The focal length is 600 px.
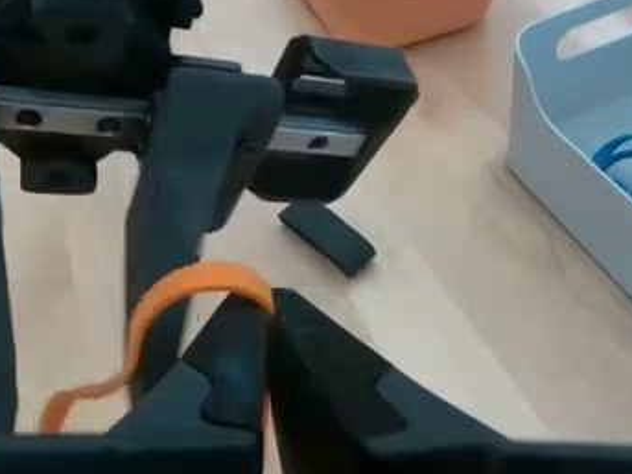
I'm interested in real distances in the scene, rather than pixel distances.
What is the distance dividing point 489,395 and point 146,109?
21.3 centimetres

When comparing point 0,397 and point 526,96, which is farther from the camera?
point 526,96

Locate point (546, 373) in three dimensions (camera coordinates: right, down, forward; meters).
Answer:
(0.103, 0.062, 0.297)

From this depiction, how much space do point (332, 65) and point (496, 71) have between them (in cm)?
30.8

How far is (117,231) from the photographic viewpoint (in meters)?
0.36

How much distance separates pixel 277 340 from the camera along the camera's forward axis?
0.09 metres

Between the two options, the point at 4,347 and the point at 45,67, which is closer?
the point at 4,347

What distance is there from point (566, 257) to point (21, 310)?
301mm

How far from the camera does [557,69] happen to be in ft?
1.16

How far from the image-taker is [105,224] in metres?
0.36

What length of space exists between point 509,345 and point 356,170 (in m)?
0.15

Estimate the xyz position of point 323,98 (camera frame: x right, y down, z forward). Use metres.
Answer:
(0.001, -0.037, 0.161)

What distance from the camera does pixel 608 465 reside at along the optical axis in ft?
0.13

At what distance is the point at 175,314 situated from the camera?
4.59 inches

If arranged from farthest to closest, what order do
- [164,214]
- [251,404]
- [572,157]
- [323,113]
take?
[572,157] > [323,113] > [164,214] > [251,404]

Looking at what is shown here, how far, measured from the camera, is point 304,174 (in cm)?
19.2

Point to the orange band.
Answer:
(210, 275)

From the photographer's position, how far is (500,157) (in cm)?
37.9
